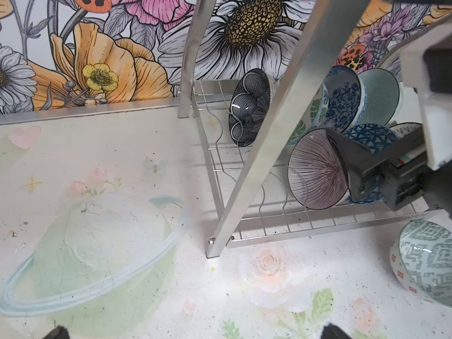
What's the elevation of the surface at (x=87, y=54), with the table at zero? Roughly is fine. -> 8 centimetres
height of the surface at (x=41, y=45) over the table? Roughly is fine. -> 10 centimetres
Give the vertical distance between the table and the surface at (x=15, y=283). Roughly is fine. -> 0 centimetres
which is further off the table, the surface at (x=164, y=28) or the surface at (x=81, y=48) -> the surface at (x=164, y=28)
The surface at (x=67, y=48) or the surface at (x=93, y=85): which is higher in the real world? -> the surface at (x=67, y=48)
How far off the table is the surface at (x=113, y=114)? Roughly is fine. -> 0 centimetres
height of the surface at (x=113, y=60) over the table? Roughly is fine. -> 7 centimetres
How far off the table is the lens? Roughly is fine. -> 38 centimetres
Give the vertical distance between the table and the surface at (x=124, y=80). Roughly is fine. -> 3 centimetres
